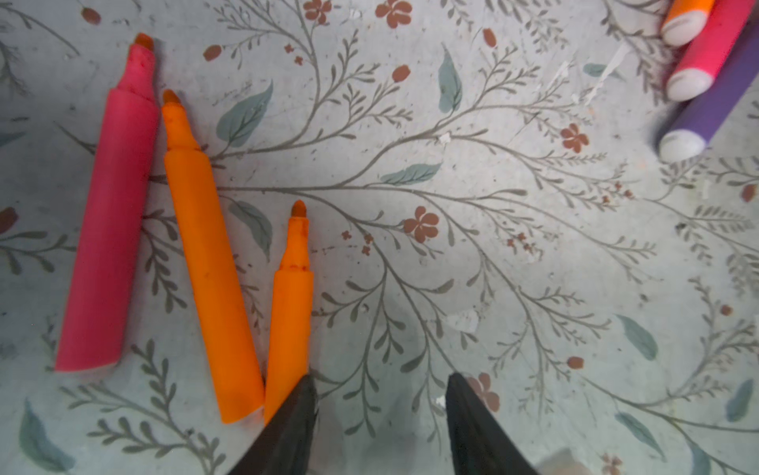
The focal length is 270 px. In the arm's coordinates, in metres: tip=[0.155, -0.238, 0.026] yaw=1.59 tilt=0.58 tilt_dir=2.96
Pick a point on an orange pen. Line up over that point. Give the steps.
Orange pen: at (227, 337)
Going straight down, the gripper lands at: (372, 371)
Offset right in the picture: about -0.054 m
Offset up in the picture: about 0.018 m
Picture right, in the arm's axes = (cos(yaw), sin(yaw)) = (cos(1.59), sin(1.59)) = (-0.019, 1.000)
Picture up, in the arm's axes = (-sin(yaw), cos(yaw)) = (-1.000, -0.019)
Move = offset right * picture right + offset up * picture up = -0.054 * (-0.019, 1.000) + 0.018 * (-1.000, -0.019) = (-0.017, -0.054) m
New position = tip + move = (0.155, -0.238) + (-0.017, -0.054) = (0.138, -0.292) m
Distance to move = sqrt((-0.017)^2 + (-0.054)^2) = 0.057 m
Lined up already (within 0.02 m)? 0.057 >= 0.02, so no
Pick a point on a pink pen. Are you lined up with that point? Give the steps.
Pink pen: at (109, 238)
Going straight down, the gripper lands at: (372, 371)
Offset right in the picture: about -0.095 m
Offset up in the picture: about 0.051 m
Picture right, in the arm's axes = (cos(yaw), sin(yaw)) = (cos(1.59), sin(1.59)) = (-0.019, 1.000)
Picture up, in the arm's axes = (-sin(yaw), cos(yaw)) = (-1.000, -0.019)
Move = offset right * picture right + offset up * picture up = -0.095 * (-0.019, 1.000) + 0.051 * (-1.000, -0.019) = (-0.049, -0.096) m
New position = tip + move = (0.155, -0.238) + (-0.049, -0.096) = (0.106, -0.334) m
Distance to move = sqrt((-0.049)^2 + (-0.096)^2) = 0.108 m
Lined up (within 0.02 m)? 0.108 >= 0.02, so no
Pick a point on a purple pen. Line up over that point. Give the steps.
Purple pen: at (689, 135)
Going straight down, the gripper lands at: (372, 371)
Offset right in the picture: about 0.146 m
Offset up in the picture: about 0.096 m
Picture right, in the arm's axes = (cos(yaw), sin(yaw)) = (cos(1.59), sin(1.59)) = (-0.019, 1.000)
Picture up, in the arm's axes = (-sin(yaw), cos(yaw)) = (-1.000, -0.019)
Move = offset right * picture right + offset up * picture up = 0.146 * (-0.019, 1.000) + 0.096 * (-1.000, -0.019) = (-0.099, 0.144) m
New position = tip + move = (0.155, -0.238) + (-0.099, 0.144) = (0.056, -0.094) m
Distance to move = sqrt((-0.099)^2 + 0.144^2) = 0.175 m
Lined up already (within 0.02 m)? 0.175 >= 0.02, so no
